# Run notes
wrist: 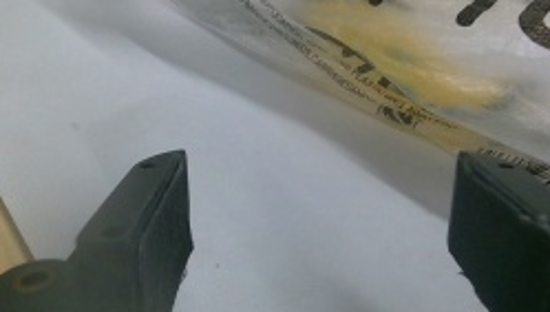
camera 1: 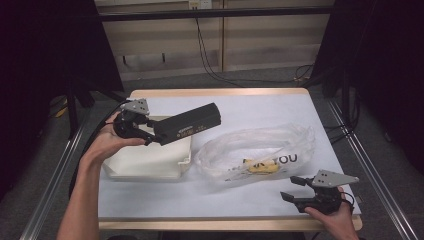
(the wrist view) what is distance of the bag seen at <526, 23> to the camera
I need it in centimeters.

13.6 cm

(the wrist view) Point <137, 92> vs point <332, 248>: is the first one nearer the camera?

no

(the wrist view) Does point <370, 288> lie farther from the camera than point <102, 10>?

no

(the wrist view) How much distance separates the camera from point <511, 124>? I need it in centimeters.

14.3 cm

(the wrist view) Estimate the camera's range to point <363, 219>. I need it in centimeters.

16.1 cm

